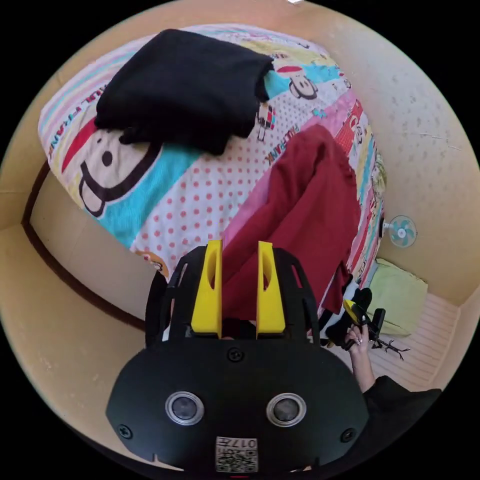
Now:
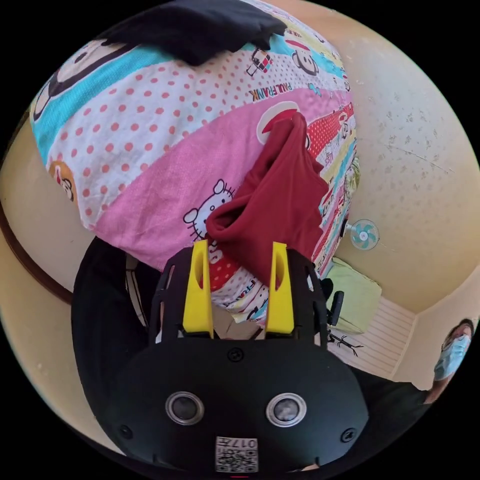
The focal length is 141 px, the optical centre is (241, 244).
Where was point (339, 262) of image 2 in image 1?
[384, 263]
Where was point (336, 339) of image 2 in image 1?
[383, 344]
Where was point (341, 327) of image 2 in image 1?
[388, 331]
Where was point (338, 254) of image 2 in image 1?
[382, 254]
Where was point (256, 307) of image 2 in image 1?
hidden
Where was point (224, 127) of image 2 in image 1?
[254, 202]
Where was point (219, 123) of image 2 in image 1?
[250, 200]
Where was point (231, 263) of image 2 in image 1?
hidden
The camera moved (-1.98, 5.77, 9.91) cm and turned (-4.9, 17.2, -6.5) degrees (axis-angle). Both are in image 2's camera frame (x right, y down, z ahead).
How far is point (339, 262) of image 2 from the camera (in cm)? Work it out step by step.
Same point in image 1: (384, 263)
Lens distortion: too large to triangulate
Estimated depth ≈ 223.1 cm
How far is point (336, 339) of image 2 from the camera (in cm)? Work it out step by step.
Same point in image 1: (383, 344)
Lens distortion: too large to triangulate
Estimated depth ≈ 186.1 cm
